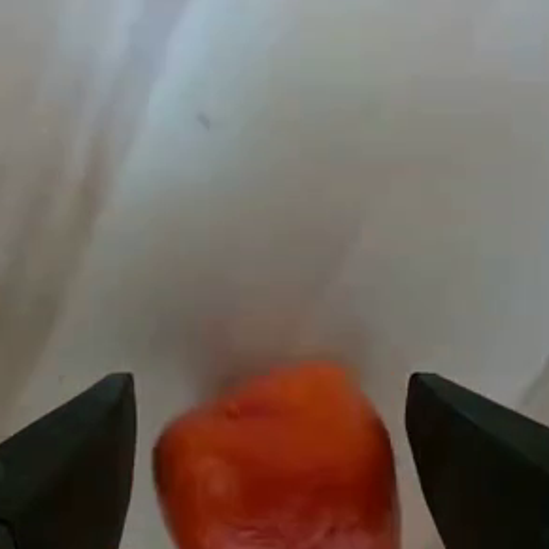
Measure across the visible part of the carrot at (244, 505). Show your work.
Physical size ≈ 3.8 cm
Edge pixels: (163, 511), (394, 494)
Apparent size = √((394 − 163)² + (511 − 494)²) = 232 px
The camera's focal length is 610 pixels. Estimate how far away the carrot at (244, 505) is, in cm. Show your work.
Depth = focal length × physical size ÷ apparent size = 610 × 3.8 ÷ 232 = 10.0 cm
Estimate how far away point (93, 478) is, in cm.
8.1
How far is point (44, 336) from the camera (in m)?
0.122
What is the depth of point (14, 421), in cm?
12.8
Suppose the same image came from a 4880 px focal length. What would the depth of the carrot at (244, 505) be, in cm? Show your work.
Depth = focal length × physical size ÷ apparent size = 4880 × 3.8 ÷ 232 = 79.9 cm
